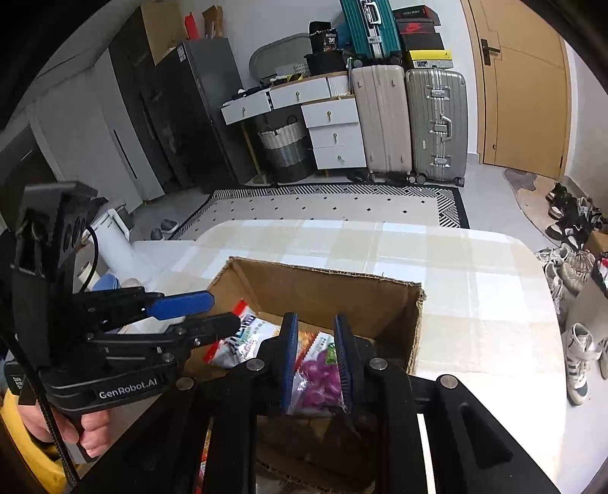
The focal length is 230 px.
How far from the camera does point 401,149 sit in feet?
4.01

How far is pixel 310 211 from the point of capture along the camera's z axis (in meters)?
1.38

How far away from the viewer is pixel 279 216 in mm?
1420

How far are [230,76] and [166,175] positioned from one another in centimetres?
136.9

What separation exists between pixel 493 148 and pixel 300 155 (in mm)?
1561

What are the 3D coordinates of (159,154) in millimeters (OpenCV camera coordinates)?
(-1703, -1194, 1915)

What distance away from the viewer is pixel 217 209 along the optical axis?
5.605 feet

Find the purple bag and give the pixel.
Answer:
[319, 384]

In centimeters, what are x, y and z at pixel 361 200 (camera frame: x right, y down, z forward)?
(27.9, -37.9, 134.9)

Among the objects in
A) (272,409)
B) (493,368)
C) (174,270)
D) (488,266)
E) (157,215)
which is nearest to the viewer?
(272,409)

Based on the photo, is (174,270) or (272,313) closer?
(272,313)

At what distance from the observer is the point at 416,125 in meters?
1.08

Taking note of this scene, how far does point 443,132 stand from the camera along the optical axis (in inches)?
40.57

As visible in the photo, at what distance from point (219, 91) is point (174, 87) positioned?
16.67 inches

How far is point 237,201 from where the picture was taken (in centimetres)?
170.8

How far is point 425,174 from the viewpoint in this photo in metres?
1.28

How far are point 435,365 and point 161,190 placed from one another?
309.1 centimetres
